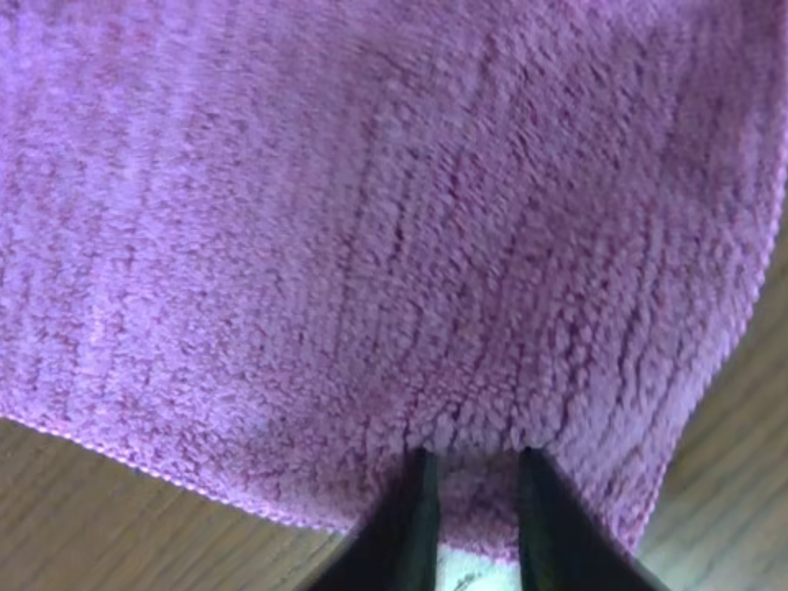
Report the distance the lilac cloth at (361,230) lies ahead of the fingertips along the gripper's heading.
2 centimeters.
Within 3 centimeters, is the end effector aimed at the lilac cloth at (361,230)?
No.
